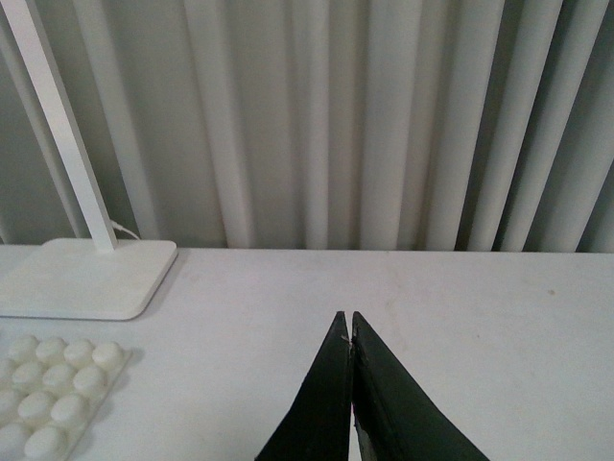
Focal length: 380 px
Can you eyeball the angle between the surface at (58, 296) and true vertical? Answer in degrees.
89

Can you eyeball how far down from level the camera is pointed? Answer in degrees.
30

